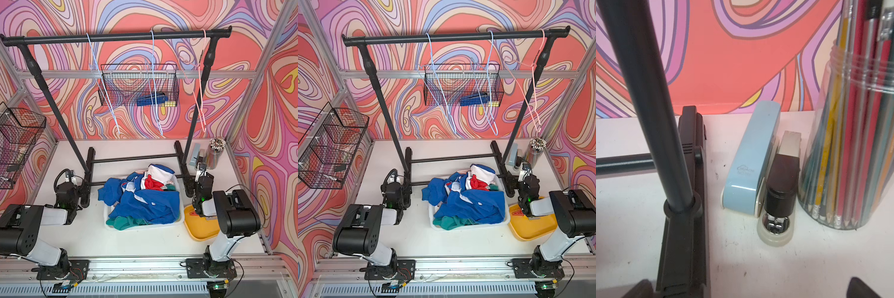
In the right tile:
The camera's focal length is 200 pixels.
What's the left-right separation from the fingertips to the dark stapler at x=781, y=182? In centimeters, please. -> right 2.6 centimeters
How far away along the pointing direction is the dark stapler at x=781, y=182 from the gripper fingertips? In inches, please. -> 3.9 inches
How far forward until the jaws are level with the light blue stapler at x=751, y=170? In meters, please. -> 0.121 meters
